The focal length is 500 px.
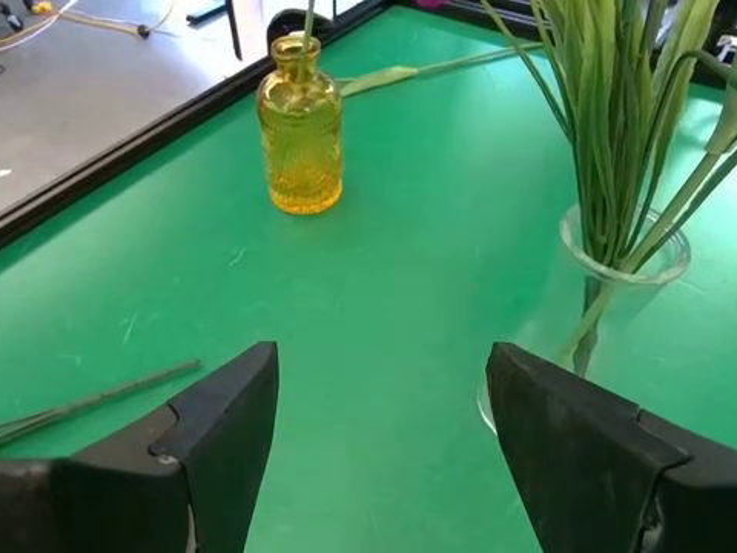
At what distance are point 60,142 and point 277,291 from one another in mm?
2335

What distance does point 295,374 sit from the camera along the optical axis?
1.059 ft

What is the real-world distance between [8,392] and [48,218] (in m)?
0.177

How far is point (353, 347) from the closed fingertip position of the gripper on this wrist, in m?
0.231

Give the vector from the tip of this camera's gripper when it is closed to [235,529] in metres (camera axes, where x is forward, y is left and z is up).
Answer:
(-0.029, 0.023, -0.022)

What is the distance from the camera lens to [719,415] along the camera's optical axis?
1.041 ft

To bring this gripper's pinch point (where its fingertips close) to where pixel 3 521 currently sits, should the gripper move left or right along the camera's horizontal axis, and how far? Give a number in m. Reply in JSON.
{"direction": "left", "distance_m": 0.028}

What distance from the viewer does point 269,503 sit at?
0.881 feet

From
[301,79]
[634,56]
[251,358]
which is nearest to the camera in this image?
[251,358]

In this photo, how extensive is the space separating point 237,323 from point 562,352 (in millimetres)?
213

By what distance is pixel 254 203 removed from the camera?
1.424ft

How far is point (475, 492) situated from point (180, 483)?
0.826 ft

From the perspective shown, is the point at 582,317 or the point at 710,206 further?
the point at 710,206

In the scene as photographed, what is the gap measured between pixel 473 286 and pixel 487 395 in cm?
9.0

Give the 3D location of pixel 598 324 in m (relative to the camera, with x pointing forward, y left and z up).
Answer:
(0.230, -0.101, -0.022)

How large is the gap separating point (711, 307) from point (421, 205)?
22.5 cm

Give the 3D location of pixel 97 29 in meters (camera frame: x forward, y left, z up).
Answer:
(2.900, 1.658, 1.510)

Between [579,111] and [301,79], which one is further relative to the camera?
[301,79]

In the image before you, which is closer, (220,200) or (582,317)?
(582,317)

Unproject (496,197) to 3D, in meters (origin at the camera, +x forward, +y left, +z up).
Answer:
(0.447, -0.111, 0.069)

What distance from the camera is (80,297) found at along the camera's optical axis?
14.11 inches

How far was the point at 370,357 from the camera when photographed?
334 mm

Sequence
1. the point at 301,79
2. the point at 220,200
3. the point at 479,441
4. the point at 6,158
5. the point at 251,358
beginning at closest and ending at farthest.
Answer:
the point at 251,358 → the point at 479,441 → the point at 301,79 → the point at 220,200 → the point at 6,158

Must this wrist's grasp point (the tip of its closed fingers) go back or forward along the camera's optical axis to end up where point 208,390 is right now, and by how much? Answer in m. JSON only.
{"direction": "back", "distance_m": 0.029}

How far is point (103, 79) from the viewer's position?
2.531 meters

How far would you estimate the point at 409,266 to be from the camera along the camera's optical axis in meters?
0.389

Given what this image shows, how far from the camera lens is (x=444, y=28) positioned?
0.684 metres
